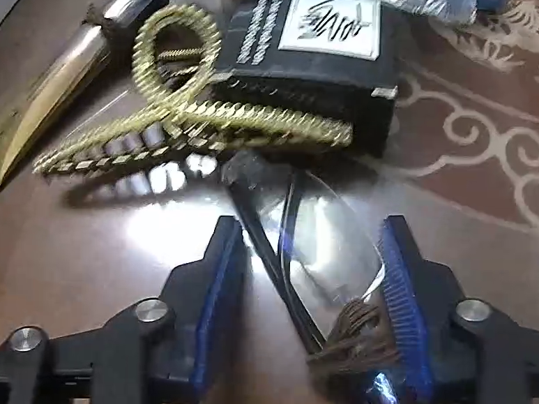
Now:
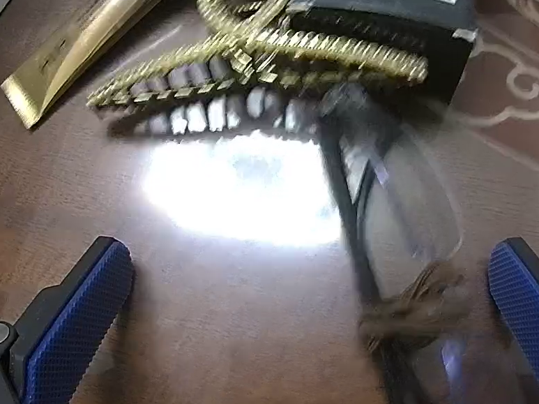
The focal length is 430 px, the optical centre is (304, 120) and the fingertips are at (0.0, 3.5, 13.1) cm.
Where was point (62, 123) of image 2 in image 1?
[19, 190]
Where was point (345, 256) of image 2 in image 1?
[284, 310]
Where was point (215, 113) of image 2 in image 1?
[156, 177]
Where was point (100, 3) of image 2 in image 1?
[48, 73]
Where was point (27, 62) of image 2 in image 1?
out of view
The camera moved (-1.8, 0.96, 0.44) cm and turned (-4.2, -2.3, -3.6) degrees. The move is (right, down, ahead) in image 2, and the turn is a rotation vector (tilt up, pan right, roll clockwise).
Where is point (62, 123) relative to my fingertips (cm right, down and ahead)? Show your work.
In image 1: (19, 190)
Lens distortion: too large to triangulate
Estimated depth ≈ 14.3 cm
Right of the camera ≈ -9.1 cm
Down from the camera ≈ 0.1 cm
Offset = (right, down, depth) − fingertips = (-9.1, 0.1, 14.3) − (0.0, 3.5, 13.1) = (-9.1, -3.4, 1.2) cm
Between the fingers? no
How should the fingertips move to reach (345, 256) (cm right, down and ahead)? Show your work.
In image 1: (284, 310)
Lens distortion: too large to triangulate
Estimated depth ≈ 11.7 cm
Right of the camera = (x − centre x) × depth / focal length = (345 − 304) × 11.7 / 430 = 1.1 cm
Down from the camera = (y − centre y) × depth / focal length = (256 − 120) × 11.7 / 430 = 3.7 cm
Offset = (right, down, depth) − fingertips = (1.1, 3.7, 11.7) − (0.0, 3.5, 13.1) = (1.1, 0.2, -1.4) cm
Between the fingers? yes
